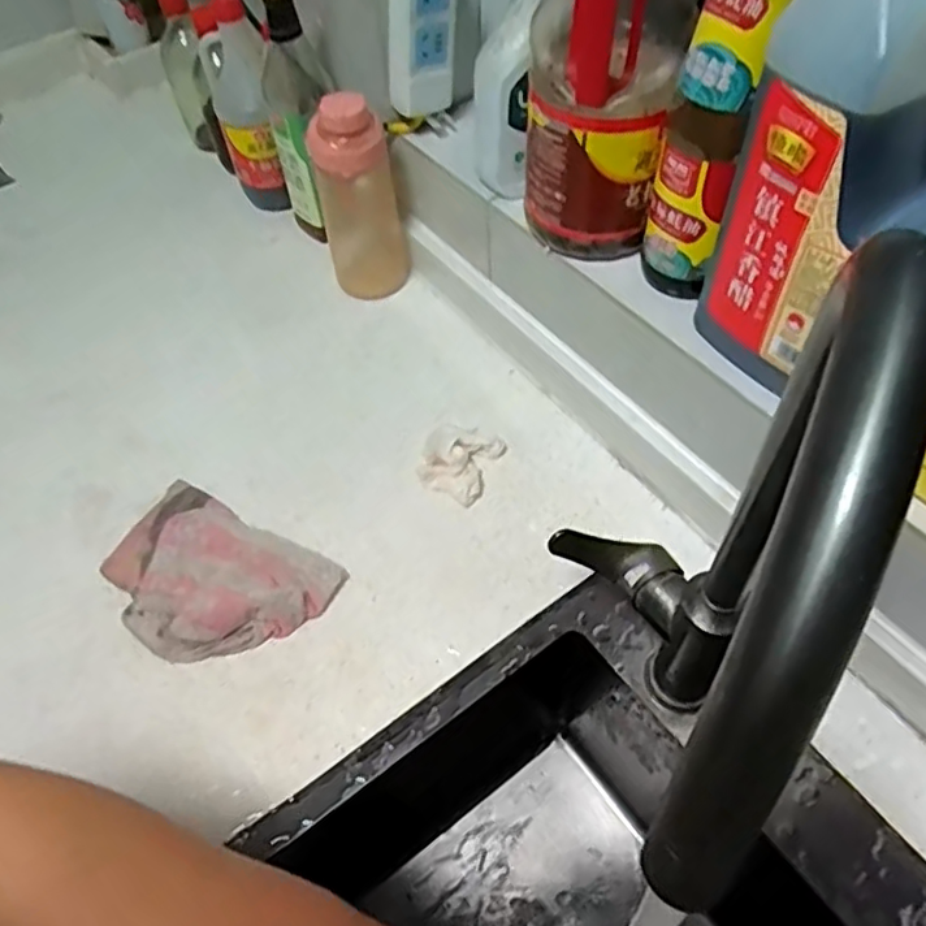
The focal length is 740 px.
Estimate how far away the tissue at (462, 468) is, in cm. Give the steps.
Edge pixels: (497, 436), (460, 505)
Real size ≈ 6.6 cm
Apparent size = √((497 − 460)² + (505 − 436)²) = 78 px
Distance = focal length × real size / apparent size = 740 × 6.6 / 78 = 62.6 cm
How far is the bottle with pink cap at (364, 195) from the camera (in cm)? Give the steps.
Edge pixels: (335, 92), (380, 298)
Real size ≈ 20.1 cm
Apparent size = √((380 − 335)² + (298 − 92)²) = 211 px
Distance = focal length × real size / apparent size = 740 × 20.1 / 211 = 70.5 cm
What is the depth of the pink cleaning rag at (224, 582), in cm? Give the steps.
Edge pixels: (121, 539), (294, 631)
Real size ≈ 15.0 cm
Apparent size = √((294 − 121)² + (631 − 539)²) = 196 px
Distance = focal length × real size / apparent size = 740 × 15.0 / 196 = 56.6 cm
